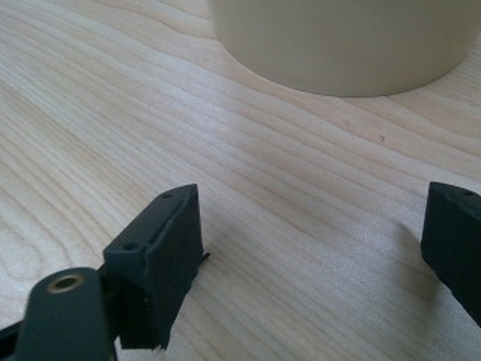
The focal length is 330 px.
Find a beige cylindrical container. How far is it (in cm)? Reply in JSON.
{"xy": [344, 48], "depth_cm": 11.7}
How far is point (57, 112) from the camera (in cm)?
13.4
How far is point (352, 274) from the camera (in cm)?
10.1
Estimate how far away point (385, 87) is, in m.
0.13
